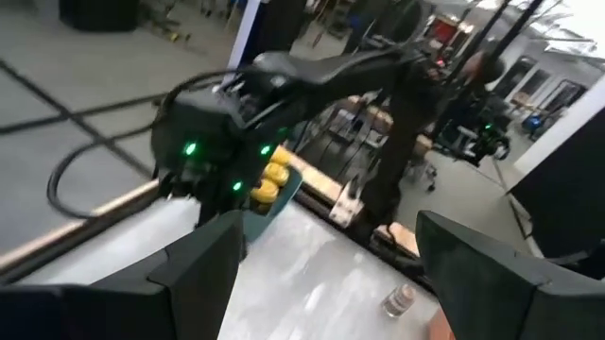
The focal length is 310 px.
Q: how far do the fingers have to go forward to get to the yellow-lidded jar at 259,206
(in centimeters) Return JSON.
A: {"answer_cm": 39.3}
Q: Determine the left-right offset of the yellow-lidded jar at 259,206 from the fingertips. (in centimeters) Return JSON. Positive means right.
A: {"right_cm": -9.1}
